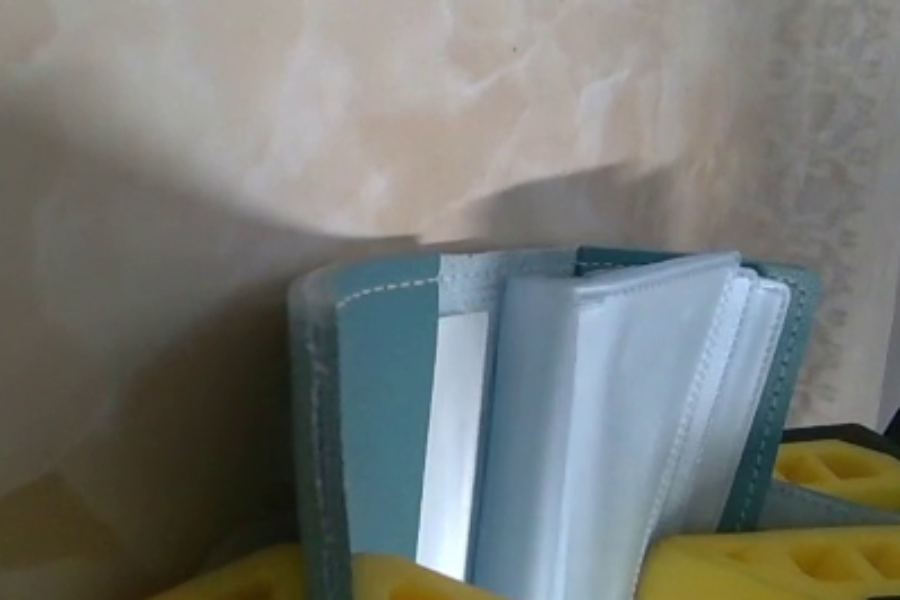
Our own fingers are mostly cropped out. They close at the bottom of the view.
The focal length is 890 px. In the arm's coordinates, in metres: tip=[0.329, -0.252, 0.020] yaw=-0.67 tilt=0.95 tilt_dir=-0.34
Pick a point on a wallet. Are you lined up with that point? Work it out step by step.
Wallet: at (568, 399)
Where the gripper would land, going straight down: (281, 573)
Offset right in the picture ≈ 0.041 m
Offset up in the picture ≈ 0.012 m
Picture right, in the arm's axes = (cos(yaw), sin(yaw)) = (cos(-0.67), sin(-0.67)) = (0.784, -0.621)
Picture up, in the arm's axes = (-sin(yaw), cos(yaw)) = (0.621, 0.784)
Move = offset right × picture right + offset up × picture up = 0.041 × (0.784, -0.621) + 0.012 × (0.621, 0.784) = (0.040, -0.016) m
Target = tip + move = (0.329, -0.252) + (0.040, -0.016) = (0.369, -0.268) m
Length of the move = √(0.040² + (-0.016)²) = 0.043 m
Lined up (within 0.02 m)? 0.043 ≥ 0.02, so no
